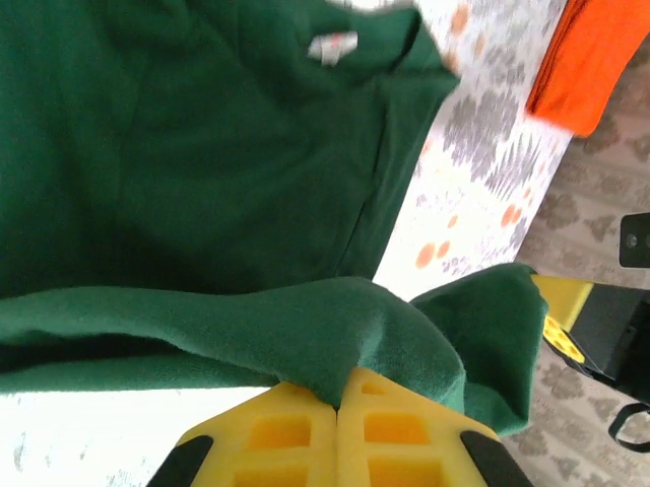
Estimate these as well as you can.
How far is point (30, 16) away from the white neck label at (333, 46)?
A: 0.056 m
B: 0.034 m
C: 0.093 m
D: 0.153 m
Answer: D: 0.153 m
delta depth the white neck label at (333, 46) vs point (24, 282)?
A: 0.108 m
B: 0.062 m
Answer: B: 0.062 m
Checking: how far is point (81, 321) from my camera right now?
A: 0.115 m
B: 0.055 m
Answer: A: 0.115 m
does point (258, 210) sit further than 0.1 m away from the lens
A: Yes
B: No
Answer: A: Yes
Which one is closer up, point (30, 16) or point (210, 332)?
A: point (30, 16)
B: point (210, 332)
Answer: B: point (210, 332)
